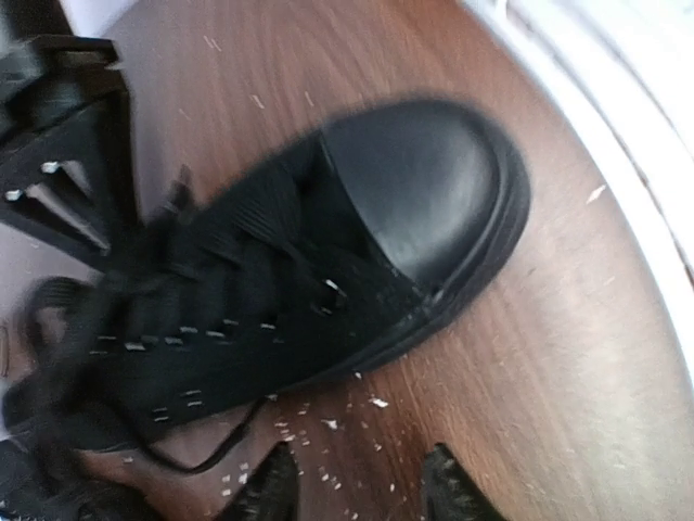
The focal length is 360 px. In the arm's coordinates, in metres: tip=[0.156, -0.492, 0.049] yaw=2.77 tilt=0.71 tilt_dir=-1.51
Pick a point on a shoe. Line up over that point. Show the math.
Shoe: at (352, 244)
Where the gripper would land: (394, 432)
Gap right in the image ≈ 0.001 m
Gap up in the image ≈ 0.060 m
Image right, in the arm's axes = (cos(yaw), sin(yaw)) = (cos(2.77), sin(2.77)) = (-0.932, 0.363)
Image up, in the arm's axes = (-sin(yaw), cos(yaw)) = (-0.363, -0.932)
Move = gap right × image right + gap up × image up = 0.001 × (-0.932, 0.363) + 0.060 × (-0.363, -0.932) = (-0.023, -0.056) m
Goal = tip + move = (0.156, -0.492) + (-0.023, -0.056) = (0.133, -0.548) m
Distance to move = √((-0.023)² + (-0.056)²) = 0.061 m
Lined up before the move (within 0.02 m)? 0.061 ≥ 0.02, so no
